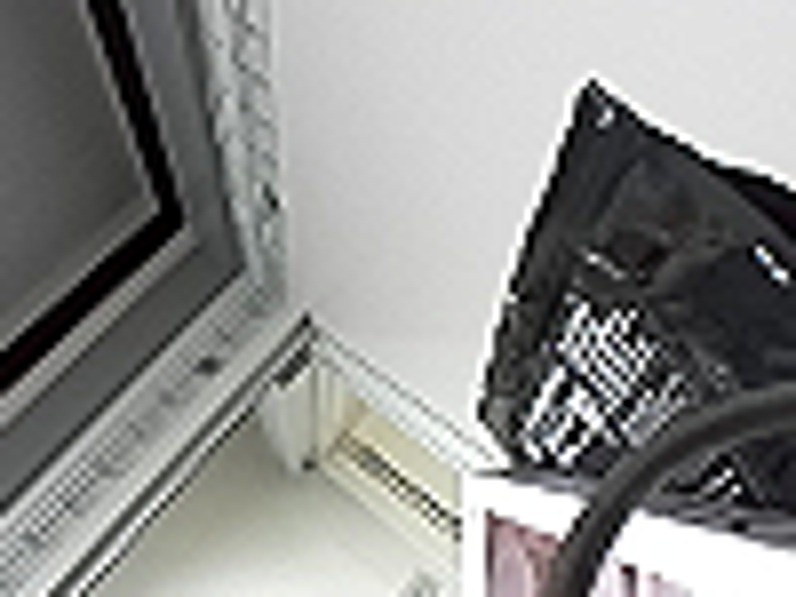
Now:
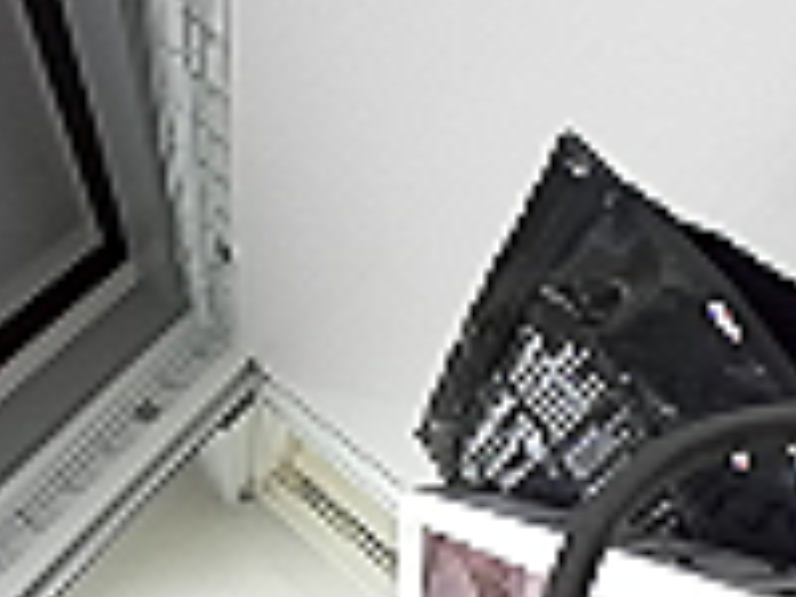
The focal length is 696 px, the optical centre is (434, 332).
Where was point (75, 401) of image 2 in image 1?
[143, 362]
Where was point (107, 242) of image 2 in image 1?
[163, 209]
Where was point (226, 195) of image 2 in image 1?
[274, 142]
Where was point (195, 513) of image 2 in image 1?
[259, 485]
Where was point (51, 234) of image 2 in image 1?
[112, 202]
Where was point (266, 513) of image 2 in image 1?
[328, 481]
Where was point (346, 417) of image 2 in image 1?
[404, 368]
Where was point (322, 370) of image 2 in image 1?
[374, 317]
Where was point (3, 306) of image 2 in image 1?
[72, 274]
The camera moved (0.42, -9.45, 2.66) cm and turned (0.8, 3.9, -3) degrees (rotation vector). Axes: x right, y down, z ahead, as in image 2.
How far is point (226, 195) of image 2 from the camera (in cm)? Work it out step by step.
Same point in image 1: (274, 142)
Lens distortion: small
Corrected for the turn = (274, 142) rotated by (-0.8, -3.9, 3) degrees = (234, 140)
Disparity in y = 140 - 195 = -55 px
Pixels from centre = 140 - 332 = -192 px
Depth = (focal length · move down - pixels from centre · move ahead) / disparity = (696 · (-9.45) - (-192) · 2.66) / (-55) = (-6577.2 - (-510.72)) / (-55) = -6066.48 / (-55) = 110.3 cm
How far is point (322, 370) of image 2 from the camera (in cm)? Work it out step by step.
Same point in image 1: (374, 317)
Lens distortion: small
Corrected for the turn = (374, 317) rotated by (-0.8, -3.9, 3) degrees = (327, 322)
Disparity in y = 322 - 370 = -48 px
Pixels from centre = 322 - 332 = -10 px
Depth = (focal length · move down - pixels from centre · move ahead) / disparity = (696 · (-9.45) - (-10) · 2.66) / (-48) = (-6577.2 - (-26.6)) / (-48) = -6550.6 / (-48) = 136.5 cm
